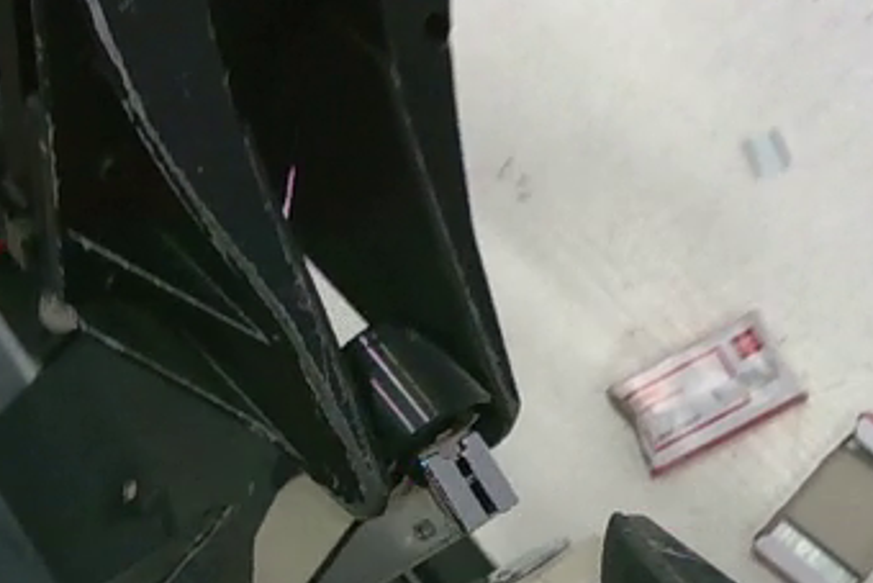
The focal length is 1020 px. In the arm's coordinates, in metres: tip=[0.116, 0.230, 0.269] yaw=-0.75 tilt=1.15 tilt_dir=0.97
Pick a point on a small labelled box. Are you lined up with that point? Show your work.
Small labelled box: pixel (725, 383)
Going straight down, the gripper lands at: (502, 557)
Error right in the picture ≈ 0.037 m
Error up in the picture ≈ 0.086 m
Picture right, in the arm's axes = (cos(yaw), sin(yaw)) = (cos(-0.75), sin(-0.75)) = (0.732, -0.682)
Picture up, in the arm's axes = (-sin(yaw), cos(yaw)) = (0.682, 0.732)
Move = error right × picture right + error up × picture up = 0.037 × (0.732, -0.682) + 0.086 × (0.682, 0.732) = (0.086, 0.038) m
New position = tip + move = (0.116, 0.230) + (0.086, 0.038) = (0.202, 0.268) m
Length of the move = √(0.086² + 0.038²) = 0.094 m
Lined up (within 0.02 m)? 0.094 ≥ 0.02, so no
